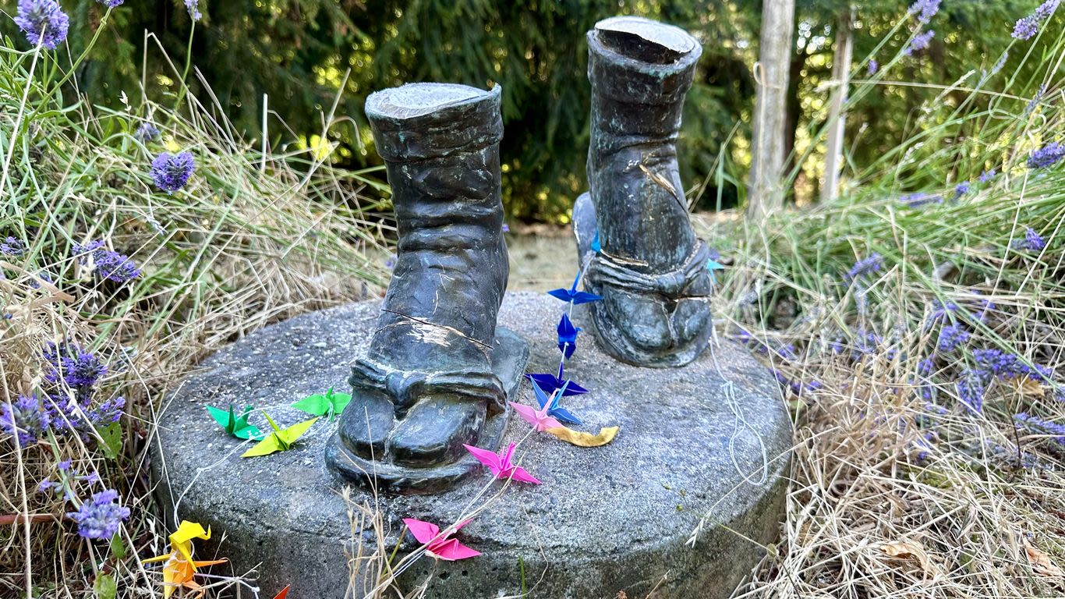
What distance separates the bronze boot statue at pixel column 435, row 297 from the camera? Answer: about 795 millimetres
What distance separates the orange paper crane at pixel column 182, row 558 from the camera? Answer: about 715 millimetres
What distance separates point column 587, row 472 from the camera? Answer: about 788 millimetres
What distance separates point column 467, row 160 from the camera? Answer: about 778 millimetres
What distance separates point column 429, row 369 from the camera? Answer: about 770 millimetres
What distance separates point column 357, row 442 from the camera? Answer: about 746 millimetres
